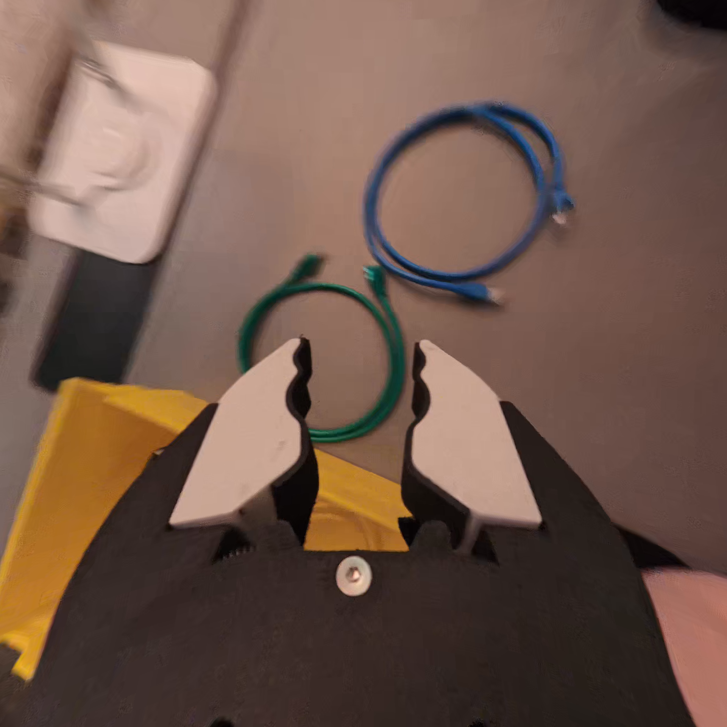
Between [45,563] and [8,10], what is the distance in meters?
0.385

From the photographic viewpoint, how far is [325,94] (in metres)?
0.307

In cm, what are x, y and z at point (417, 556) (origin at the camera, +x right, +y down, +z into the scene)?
(0.9, 3.3, 5.3)

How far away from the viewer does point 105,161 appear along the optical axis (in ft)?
1.087

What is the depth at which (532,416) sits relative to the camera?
26.5cm

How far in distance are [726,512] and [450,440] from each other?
0.324 metres

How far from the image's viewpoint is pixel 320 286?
0.970 ft

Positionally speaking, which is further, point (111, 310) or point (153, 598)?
point (111, 310)

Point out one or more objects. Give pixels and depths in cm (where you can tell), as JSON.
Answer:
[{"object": "dark mat", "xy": [94, 314], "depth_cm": 34.0}, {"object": "green ethernet cord", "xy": [396, 354]}, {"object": "yellow bin", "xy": [98, 452], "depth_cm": 25.7}, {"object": "blue ethernet cord", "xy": [370, 204]}, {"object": "grey table", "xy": [551, 393], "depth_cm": 26.4}]

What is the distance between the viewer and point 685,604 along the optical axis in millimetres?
218

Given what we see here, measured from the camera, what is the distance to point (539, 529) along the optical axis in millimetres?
60

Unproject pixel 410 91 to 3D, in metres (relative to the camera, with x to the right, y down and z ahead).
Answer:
(0.045, -0.262, 0.293)

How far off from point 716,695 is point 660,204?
0.370m

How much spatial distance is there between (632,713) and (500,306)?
268 millimetres

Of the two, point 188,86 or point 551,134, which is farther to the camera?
point 188,86

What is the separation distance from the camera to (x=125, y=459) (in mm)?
285

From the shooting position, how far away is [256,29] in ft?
1.059

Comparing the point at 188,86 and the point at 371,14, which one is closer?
the point at 371,14
